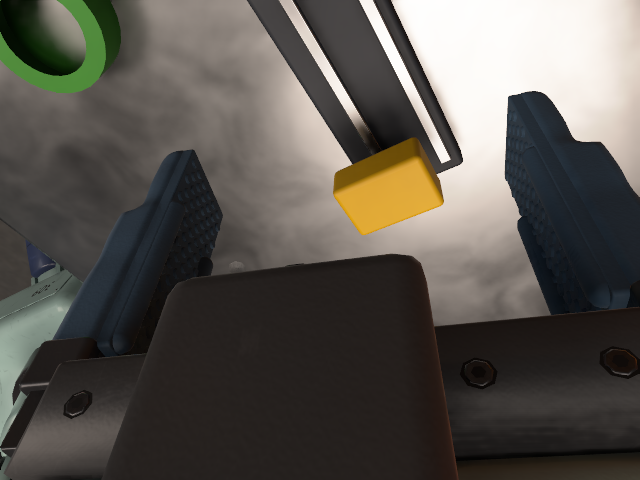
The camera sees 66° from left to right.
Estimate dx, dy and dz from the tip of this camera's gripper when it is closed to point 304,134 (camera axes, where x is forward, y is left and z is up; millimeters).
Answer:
(151, 19, 41)

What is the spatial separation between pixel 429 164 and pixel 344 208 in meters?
0.050

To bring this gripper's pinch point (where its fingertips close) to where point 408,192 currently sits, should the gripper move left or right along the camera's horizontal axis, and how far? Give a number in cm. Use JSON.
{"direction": "right", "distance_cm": 3.6}

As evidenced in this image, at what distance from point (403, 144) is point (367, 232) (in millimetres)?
52

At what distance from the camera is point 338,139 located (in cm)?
28.7

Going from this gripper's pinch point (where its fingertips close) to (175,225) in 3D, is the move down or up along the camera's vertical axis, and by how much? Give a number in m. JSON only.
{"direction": "down", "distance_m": 0.021}

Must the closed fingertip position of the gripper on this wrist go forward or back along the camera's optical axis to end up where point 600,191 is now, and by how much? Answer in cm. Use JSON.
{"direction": "back", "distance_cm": 5.5}

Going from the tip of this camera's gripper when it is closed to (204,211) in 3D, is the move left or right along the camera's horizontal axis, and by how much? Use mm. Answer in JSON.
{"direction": "left", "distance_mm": 46}

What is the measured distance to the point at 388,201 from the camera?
0.845 feet

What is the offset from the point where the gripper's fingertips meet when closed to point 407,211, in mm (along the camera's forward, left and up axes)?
(105, -37, -10)

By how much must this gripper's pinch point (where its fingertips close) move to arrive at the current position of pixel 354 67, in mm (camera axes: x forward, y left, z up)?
(101, -9, 65)

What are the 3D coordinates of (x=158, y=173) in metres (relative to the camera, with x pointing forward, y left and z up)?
(0.147, 0.048, 0.020)

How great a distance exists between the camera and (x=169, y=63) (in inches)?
11.07

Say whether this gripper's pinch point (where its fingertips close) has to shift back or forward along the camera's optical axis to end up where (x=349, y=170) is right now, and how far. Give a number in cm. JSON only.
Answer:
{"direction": "forward", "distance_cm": 10.8}

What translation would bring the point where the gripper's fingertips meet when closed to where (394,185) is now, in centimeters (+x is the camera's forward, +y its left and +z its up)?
(9.4, -2.8, 0.3)

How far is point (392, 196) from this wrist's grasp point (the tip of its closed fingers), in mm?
103

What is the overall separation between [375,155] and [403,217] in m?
0.036

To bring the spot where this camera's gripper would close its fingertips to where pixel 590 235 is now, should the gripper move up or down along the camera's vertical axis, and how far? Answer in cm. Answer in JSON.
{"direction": "down", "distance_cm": 2.4}

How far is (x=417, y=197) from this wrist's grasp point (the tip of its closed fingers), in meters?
0.107

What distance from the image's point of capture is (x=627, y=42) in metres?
0.257
